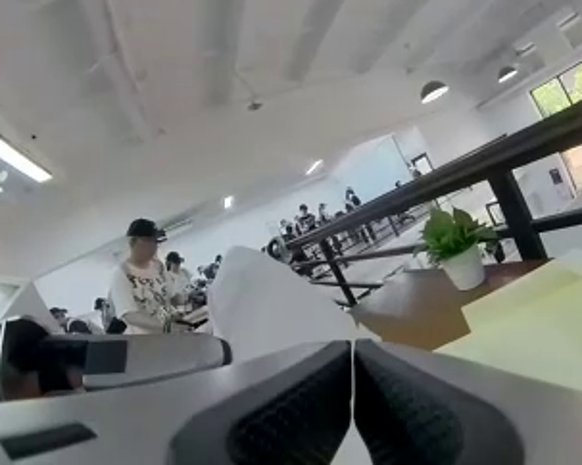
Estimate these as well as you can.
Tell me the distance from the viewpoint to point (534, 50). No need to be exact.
~374 centimeters

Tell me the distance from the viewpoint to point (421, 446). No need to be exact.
~7 centimeters

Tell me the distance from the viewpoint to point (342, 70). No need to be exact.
~459 centimeters

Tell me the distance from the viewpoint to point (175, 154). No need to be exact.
~445 centimeters

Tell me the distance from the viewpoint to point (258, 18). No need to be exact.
~301 centimeters

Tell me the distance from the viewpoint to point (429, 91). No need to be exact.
~409 centimeters

